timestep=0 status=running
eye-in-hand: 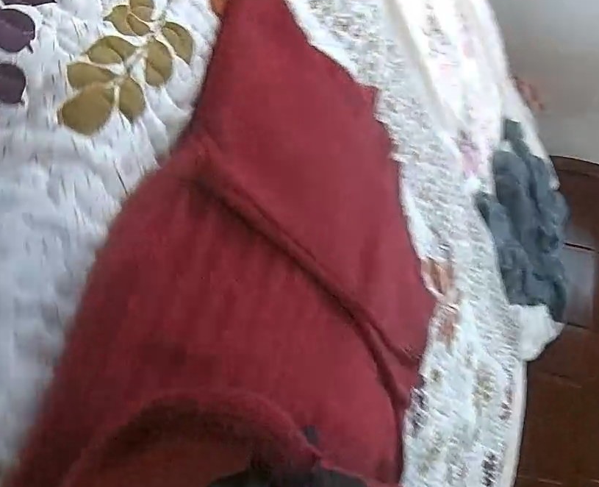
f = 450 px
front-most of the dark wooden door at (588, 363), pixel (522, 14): the dark wooden door at (588, 363)
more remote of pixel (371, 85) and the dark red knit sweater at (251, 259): pixel (371, 85)
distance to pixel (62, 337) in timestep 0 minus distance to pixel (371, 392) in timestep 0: -27.7 cm
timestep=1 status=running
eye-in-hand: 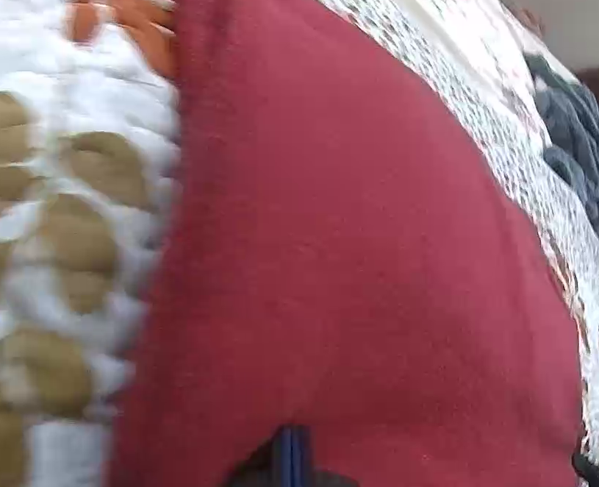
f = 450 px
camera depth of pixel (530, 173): 58.3 cm
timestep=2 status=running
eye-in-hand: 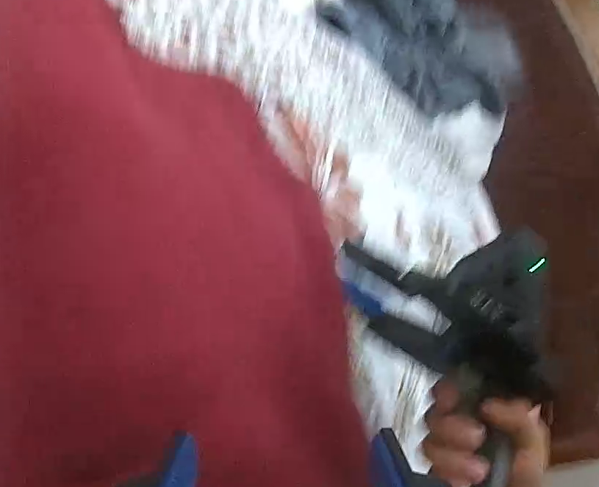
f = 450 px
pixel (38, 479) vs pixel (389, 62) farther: pixel (389, 62)
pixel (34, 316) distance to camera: 14.0 cm
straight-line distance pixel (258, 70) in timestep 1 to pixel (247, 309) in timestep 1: 8.9 cm
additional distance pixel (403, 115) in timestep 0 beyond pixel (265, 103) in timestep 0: 31.9 cm
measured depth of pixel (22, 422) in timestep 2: 12.6 cm
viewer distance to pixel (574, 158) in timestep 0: 173.0 cm
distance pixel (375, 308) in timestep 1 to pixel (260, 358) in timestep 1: 5.6 cm
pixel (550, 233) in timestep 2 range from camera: 111.6 cm
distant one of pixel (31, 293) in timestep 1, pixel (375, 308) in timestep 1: pixel (375, 308) in timestep 1
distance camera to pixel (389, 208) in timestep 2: 55.3 cm
